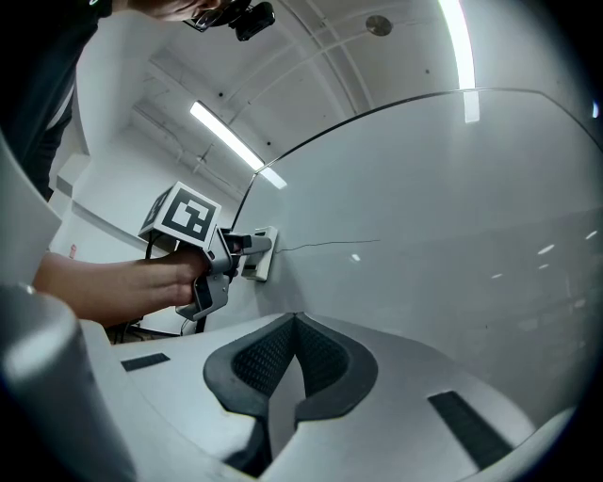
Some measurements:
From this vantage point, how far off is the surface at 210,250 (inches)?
Roughly 6.0 in.
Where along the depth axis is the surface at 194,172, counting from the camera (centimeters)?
Roughly 230.1 cm.
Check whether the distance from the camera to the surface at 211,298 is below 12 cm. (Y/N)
N.
